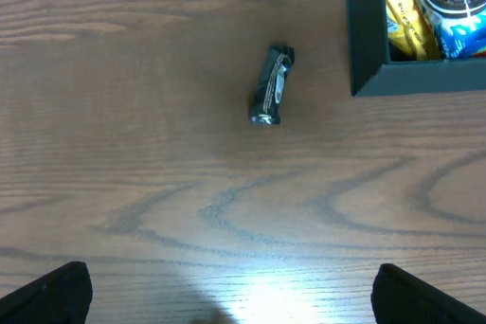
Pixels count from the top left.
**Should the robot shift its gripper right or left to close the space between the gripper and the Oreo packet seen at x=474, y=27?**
right

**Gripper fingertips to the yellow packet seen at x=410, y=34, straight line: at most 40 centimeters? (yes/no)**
Yes

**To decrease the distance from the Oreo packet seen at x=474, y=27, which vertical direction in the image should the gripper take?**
up

